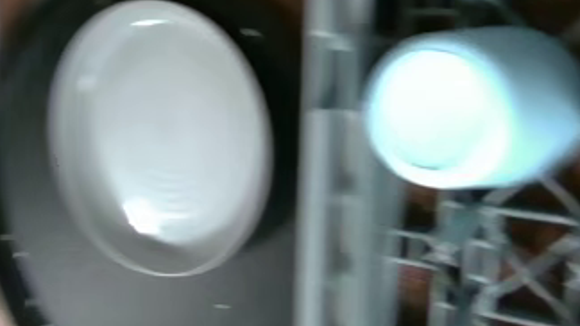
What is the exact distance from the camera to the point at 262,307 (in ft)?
1.300

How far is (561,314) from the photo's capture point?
0.295 metres

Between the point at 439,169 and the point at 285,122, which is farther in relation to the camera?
the point at 285,122

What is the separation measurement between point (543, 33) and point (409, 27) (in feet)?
0.217

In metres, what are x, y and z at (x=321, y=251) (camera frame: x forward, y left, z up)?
(0.257, -0.014, -0.039)

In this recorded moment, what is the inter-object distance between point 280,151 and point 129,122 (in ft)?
0.424

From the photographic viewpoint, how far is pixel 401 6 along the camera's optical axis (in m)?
0.309

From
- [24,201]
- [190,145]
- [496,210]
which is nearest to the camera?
[496,210]

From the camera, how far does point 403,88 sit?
22.2 cm

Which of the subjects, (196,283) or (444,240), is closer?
(444,240)

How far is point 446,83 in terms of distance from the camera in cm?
21.2

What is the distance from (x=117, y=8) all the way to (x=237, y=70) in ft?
0.333

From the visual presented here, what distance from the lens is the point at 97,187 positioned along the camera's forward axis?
17.59 inches

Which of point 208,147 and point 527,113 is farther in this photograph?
point 208,147

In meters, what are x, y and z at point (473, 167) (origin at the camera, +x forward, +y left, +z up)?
(0.215, -0.067, -0.002)

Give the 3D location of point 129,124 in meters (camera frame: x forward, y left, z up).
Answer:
(0.428, 0.119, 0.029)

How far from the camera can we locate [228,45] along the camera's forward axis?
35.9cm

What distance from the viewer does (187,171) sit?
0.409 meters

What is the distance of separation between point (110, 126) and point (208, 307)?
15.3 cm

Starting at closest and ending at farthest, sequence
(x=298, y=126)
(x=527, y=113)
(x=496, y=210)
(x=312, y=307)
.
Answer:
(x=527, y=113), (x=312, y=307), (x=496, y=210), (x=298, y=126)

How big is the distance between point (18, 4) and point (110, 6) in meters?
0.109

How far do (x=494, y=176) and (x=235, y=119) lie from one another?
20.1cm

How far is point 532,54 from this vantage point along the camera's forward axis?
0.229 m
